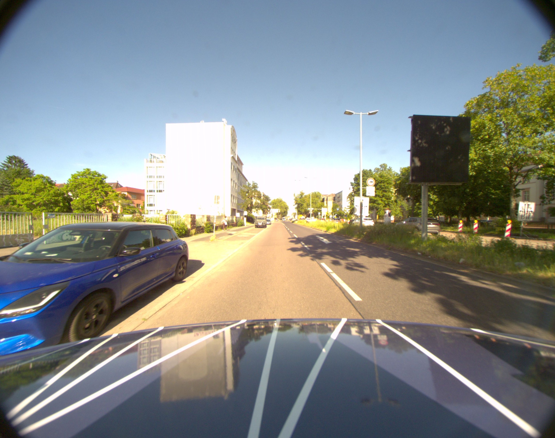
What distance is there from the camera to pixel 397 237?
32.9 feet

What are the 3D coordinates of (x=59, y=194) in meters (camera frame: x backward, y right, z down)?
(-49.03, -54.34, -6.16)

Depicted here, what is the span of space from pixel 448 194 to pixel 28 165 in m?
119

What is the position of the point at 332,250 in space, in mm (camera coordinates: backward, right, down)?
(-9501, 2668, 1551)

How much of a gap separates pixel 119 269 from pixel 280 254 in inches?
259

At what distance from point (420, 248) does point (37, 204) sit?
77859 millimetres

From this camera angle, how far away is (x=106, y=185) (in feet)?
156

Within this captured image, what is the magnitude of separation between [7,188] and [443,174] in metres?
77.6

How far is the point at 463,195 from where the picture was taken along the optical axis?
23693 millimetres

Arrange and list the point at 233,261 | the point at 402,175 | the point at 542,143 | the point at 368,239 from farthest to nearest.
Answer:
the point at 402,175, the point at 542,143, the point at 368,239, the point at 233,261

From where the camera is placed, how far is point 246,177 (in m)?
68.5

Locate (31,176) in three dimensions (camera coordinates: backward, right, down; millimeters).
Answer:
(-52699, -65912, -11338)

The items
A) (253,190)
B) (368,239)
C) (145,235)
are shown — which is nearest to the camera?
(145,235)

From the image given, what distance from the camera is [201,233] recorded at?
1809 centimetres

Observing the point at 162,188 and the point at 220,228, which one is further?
the point at 162,188

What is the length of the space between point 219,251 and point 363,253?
6.99m

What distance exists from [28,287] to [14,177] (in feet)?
256

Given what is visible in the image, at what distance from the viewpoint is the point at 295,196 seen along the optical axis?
60077mm

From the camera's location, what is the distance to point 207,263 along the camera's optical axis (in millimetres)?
7451

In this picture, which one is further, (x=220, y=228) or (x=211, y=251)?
(x=220, y=228)

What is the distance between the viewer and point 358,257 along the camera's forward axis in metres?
7.71

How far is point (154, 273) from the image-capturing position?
3.85m
